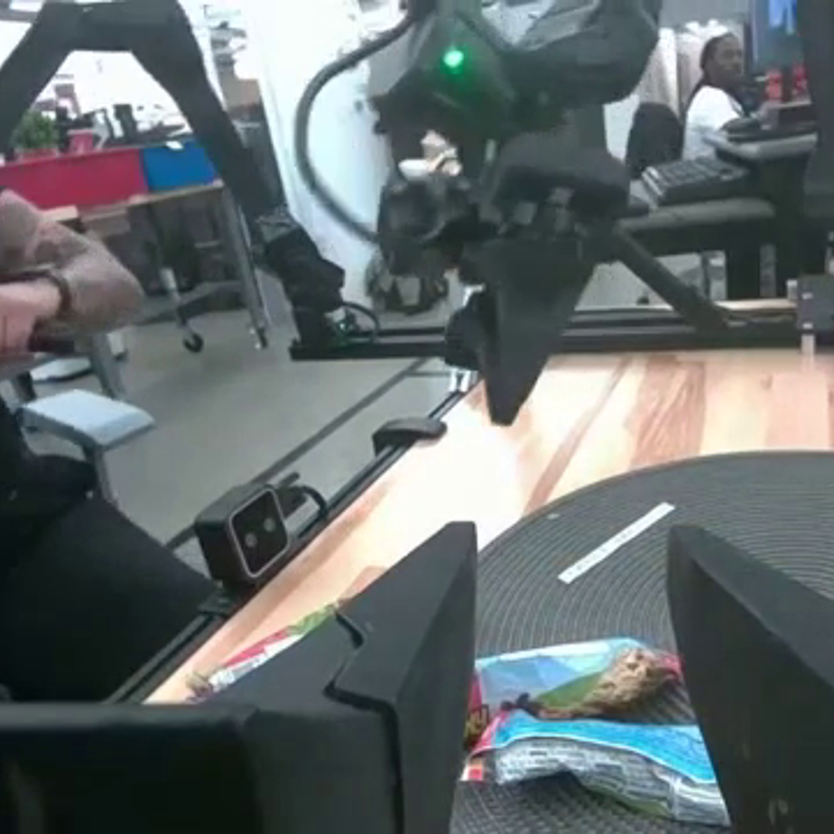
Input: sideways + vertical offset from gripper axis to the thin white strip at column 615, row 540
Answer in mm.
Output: It's 54 mm right and 165 mm down.
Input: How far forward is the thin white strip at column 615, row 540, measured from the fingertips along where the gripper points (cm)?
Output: Around 29.3 cm to go.
